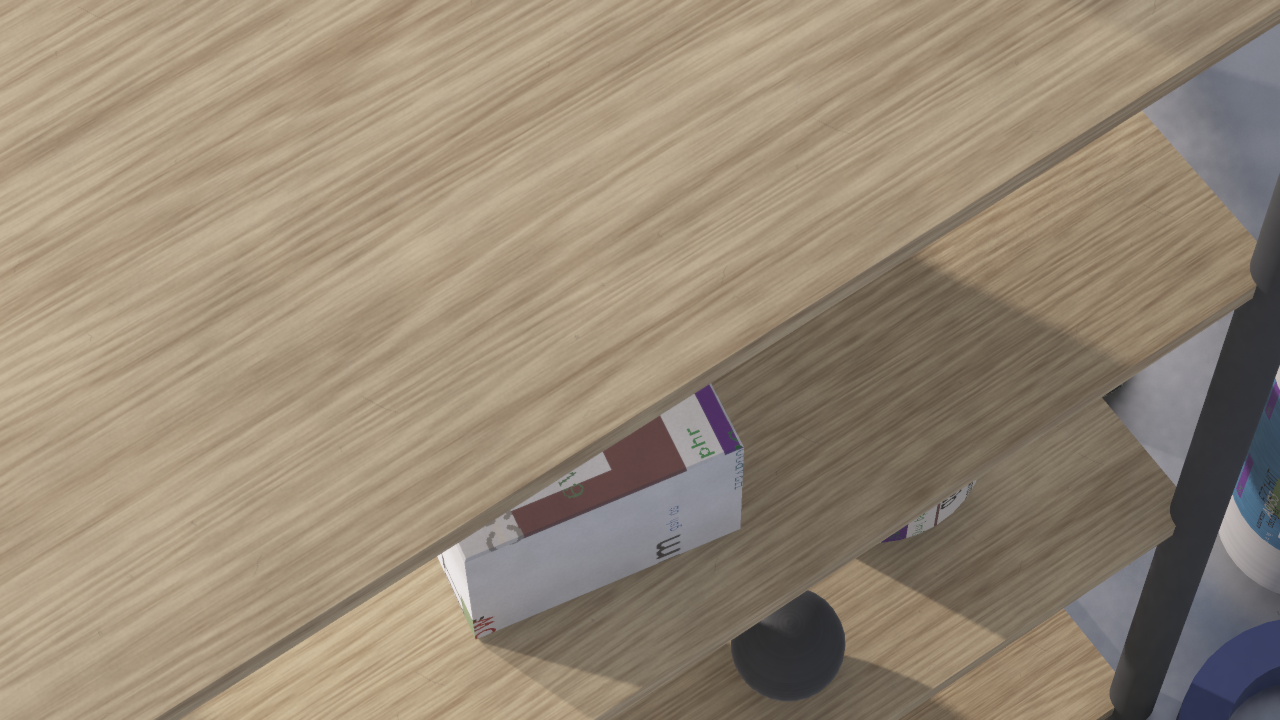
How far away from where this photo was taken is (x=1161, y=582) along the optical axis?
4.141 feet

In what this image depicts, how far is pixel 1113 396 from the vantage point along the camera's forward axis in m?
1.46

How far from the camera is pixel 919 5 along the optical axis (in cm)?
87.3

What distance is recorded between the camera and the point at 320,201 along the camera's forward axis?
0.85 m

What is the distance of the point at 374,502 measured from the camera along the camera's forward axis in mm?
813

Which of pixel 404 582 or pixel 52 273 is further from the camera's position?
pixel 404 582

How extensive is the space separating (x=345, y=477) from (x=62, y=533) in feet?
0.23

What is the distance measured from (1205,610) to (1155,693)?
63 millimetres

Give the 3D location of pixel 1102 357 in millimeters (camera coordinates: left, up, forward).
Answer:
(-141, 1, 1038)

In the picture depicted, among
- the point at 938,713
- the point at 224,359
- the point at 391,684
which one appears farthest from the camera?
the point at 938,713

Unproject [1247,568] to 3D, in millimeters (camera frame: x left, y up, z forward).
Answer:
(-254, -87, 1416)

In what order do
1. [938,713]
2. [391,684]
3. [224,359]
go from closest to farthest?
[224,359], [391,684], [938,713]

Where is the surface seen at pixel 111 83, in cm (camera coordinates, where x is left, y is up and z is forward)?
(13.5, 7.1, 86.5)

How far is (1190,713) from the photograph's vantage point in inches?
53.90

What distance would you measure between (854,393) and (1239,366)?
0.14 meters

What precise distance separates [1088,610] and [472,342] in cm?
63.5

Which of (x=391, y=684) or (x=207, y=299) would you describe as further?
(x=391, y=684)

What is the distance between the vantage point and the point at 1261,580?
4.643 feet

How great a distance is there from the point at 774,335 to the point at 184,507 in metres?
0.15

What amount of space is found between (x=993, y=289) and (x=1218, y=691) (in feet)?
1.25

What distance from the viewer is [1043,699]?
1389mm

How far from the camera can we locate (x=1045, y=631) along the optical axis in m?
1.40

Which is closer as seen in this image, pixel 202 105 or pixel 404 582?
pixel 202 105
